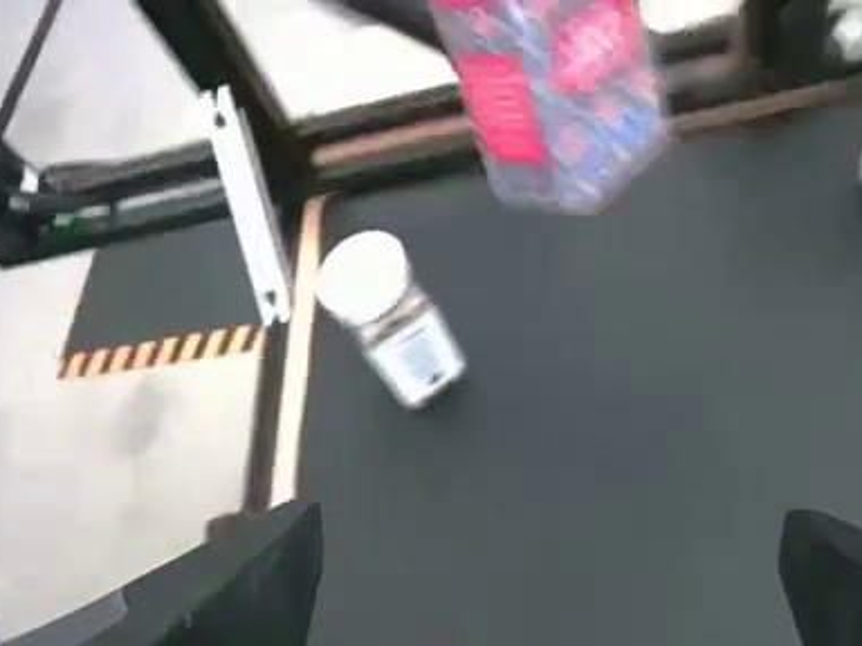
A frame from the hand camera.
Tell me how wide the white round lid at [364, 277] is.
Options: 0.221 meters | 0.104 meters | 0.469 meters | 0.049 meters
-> 0.049 meters
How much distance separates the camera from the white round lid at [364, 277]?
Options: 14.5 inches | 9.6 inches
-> 14.5 inches
